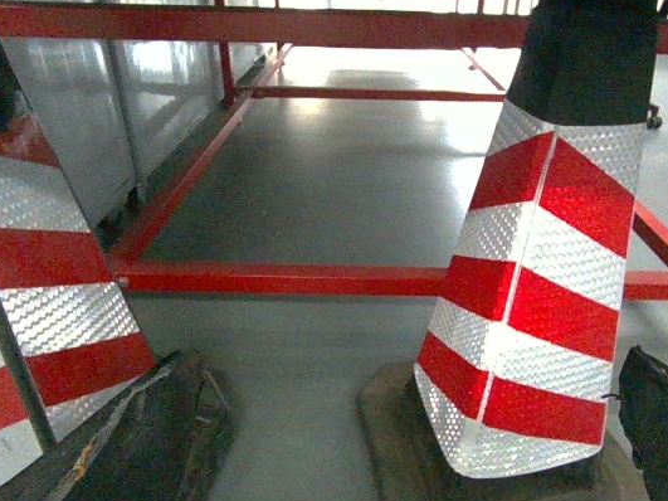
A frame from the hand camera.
Could you estimate how far point [151, 193] is from the camera in centimeters? Roughly is fine. Leave out the unit.

142

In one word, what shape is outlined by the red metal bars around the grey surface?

Rectangle

Compare point [142, 407] with the spot seen at [539, 298]: which one is closer to the camera?

point [142, 407]

Work out how far point [561, 487] is from the camera's viewpoint. Measure in centimeters. Roughly is fine. Leave out the unit.

61

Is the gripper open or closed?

The gripper is open, with a wide gap between its fingers.

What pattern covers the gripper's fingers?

They are covered in alternating red and white stripes.

